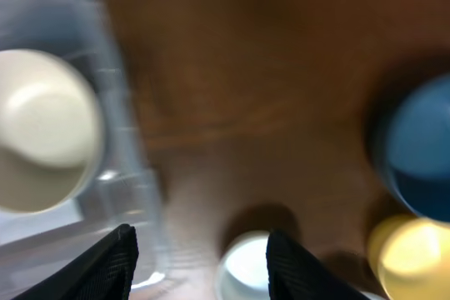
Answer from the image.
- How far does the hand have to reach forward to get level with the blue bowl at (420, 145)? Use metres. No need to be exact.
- 0.26 m
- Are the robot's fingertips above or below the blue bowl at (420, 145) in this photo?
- below
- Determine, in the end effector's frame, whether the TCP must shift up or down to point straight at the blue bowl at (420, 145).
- down
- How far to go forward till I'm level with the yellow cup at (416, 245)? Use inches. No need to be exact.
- 8 in
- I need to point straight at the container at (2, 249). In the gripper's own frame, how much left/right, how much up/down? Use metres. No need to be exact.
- 0.28 m left, then 0.21 m down
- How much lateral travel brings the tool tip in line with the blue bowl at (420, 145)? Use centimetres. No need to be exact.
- 29 cm right
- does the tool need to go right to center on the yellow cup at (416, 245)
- yes
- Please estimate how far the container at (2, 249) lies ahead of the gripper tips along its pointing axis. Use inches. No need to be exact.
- 8 in
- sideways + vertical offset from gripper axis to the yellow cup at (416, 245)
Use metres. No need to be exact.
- 0.30 m right, then 0.20 m down
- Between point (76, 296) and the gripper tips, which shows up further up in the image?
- the gripper tips
